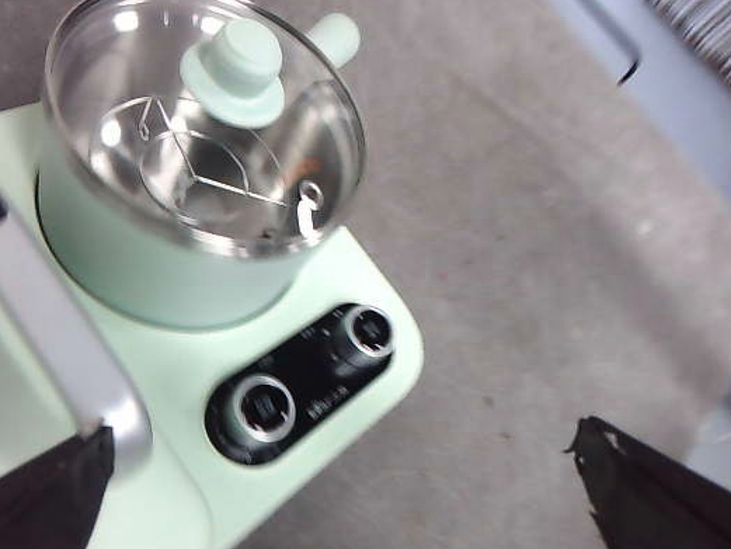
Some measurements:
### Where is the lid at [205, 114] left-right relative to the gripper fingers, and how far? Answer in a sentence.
Seen from the wrist camera, the lid at [205, 114] is offset from the fingertips by 6.9 centimeters left.

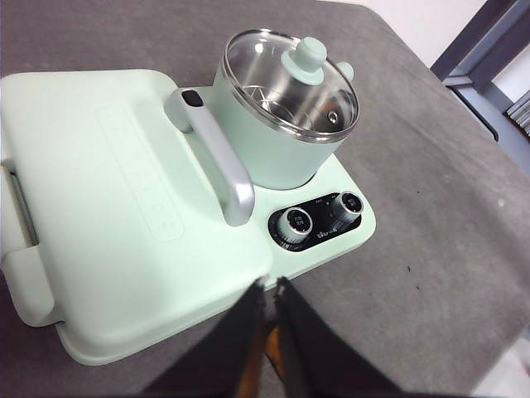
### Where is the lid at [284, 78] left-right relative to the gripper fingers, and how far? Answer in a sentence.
Seen from the wrist camera, the lid at [284, 78] is offset from the fingertips by 1.3 centimeters right.

